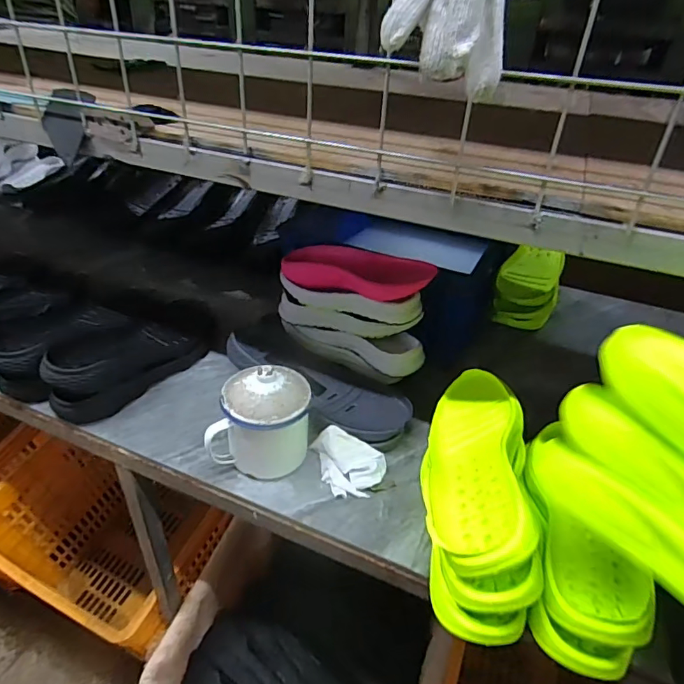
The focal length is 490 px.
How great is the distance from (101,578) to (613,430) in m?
1.403

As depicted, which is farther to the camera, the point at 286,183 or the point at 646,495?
the point at 286,183

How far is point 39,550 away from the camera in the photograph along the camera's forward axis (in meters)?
1.181

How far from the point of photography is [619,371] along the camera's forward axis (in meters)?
0.381

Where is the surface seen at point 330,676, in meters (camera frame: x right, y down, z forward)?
(-0.020, 0.571, 0.834)

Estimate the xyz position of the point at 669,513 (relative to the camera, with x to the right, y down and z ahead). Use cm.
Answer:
(21.4, 11.2, 31.9)

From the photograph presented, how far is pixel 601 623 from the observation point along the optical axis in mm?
397

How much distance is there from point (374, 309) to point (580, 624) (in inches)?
17.22

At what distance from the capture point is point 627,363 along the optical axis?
0.377 meters

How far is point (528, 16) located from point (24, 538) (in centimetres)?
244.8

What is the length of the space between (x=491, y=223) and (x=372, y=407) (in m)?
0.335

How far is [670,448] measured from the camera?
1.090 feet

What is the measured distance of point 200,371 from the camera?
78.1 cm

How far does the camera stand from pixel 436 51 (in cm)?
32.8

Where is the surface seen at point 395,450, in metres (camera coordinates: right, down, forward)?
(0.073, 0.146, 0.659)

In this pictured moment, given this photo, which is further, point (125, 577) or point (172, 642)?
point (125, 577)

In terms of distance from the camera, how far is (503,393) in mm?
585

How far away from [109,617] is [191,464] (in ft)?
3.028

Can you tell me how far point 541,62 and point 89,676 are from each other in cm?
263.7

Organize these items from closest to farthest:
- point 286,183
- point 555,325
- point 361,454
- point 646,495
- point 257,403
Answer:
point 646,495 → point 286,183 → point 257,403 → point 361,454 → point 555,325

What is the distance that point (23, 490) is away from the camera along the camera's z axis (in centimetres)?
115.1

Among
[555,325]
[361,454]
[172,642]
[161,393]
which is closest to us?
[361,454]

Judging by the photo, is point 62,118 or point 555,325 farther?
point 555,325
